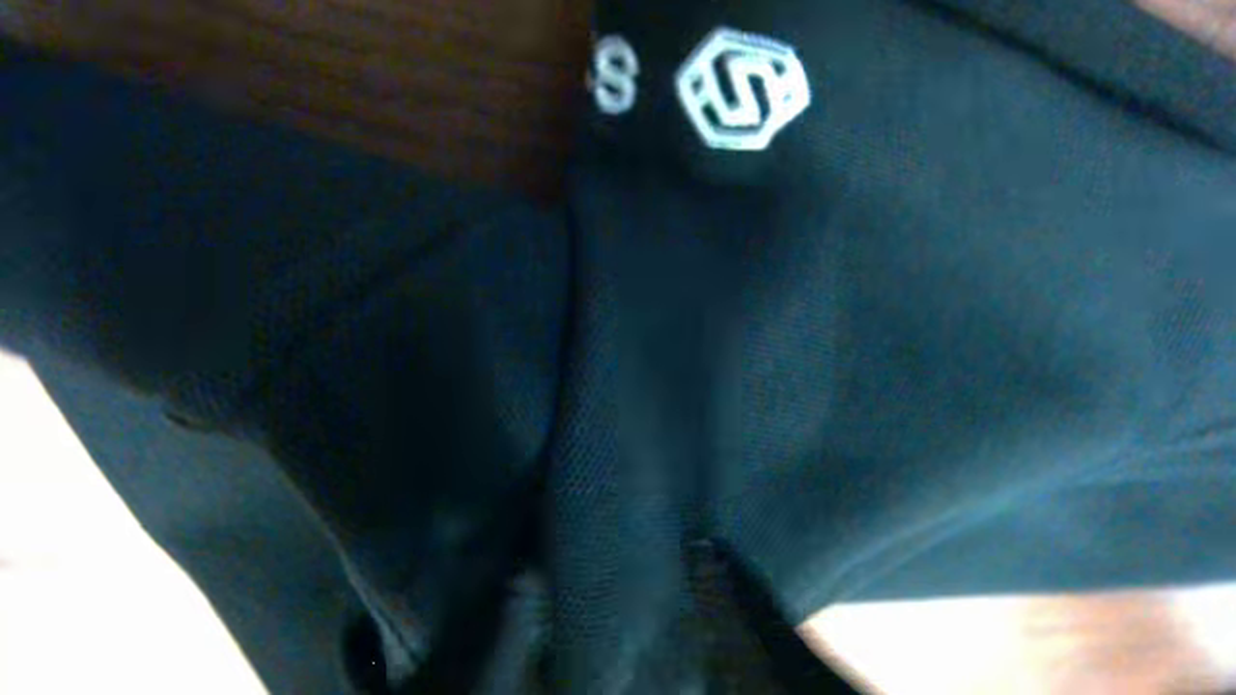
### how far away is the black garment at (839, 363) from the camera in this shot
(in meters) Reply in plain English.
In this image, the depth of the black garment at (839, 363) is roughly 0.153 meters.

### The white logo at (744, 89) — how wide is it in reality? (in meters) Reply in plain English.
In reality, the white logo at (744, 89) is 0.021 meters wide.

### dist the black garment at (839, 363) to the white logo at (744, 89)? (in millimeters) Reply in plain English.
The segment joining the black garment at (839, 363) and the white logo at (744, 89) has a length of 70 millimeters.

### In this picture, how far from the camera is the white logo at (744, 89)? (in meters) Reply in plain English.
The estimated depth of the white logo at (744, 89) from the camera is 0.116 meters.

